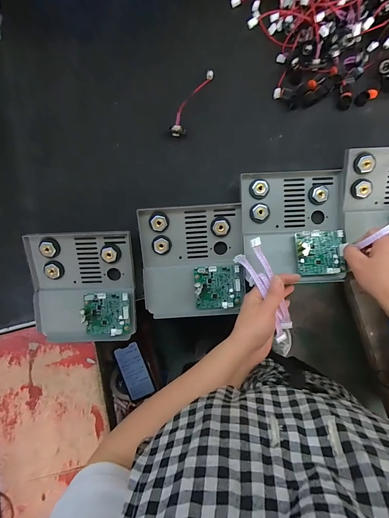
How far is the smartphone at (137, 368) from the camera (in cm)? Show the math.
Edges: (125, 347), (144, 398)
Physical size across the line of sight ≈ 15.1 cm
Size in pixels = √((144 - 125)² + (398 - 347)²) = 54 px
Focal length ≈ 270 px
Distance from the camera = focal length × physical size / size in pixels = 270 × 15.1 / 54 = 75.5 cm
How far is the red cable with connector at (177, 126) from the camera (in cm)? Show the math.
Edges: (208, 70), (173, 137)
Physical size across the line of sight ≈ 13.1 cm
Size in pixels = √((208 - 173)² + (137 - 70)²) = 76 px
Distance from the camera = focal length × physical size / size in pixels = 270 × 13.1 / 76 = 46.5 cm
